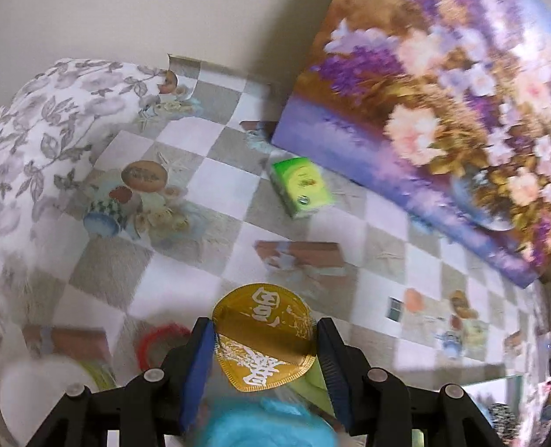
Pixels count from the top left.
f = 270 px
- I'm trying to figure out if the gold foil-topped cup at x=263, y=336 or the worktop at x=201, y=235 is closer to the camera. Which?
= gold foil-topped cup
- need distance the gold foil-topped cup at x=263, y=336 to the worktop at x=201, y=235
Answer in centimetres. Just the number.
= 15.6
- Give me the depth of the big flower painting at x=460, y=99. Answer in centimetres. Just the number.
= 23.2
- Checking: how far is point x=133, y=96 from my camera right now? Answer in centimetres. Just the number.
= 31.2
- How far does point x=203, y=360 lie from the point of view of this shot? Answer in centimetres. Just the number.
= 8.8
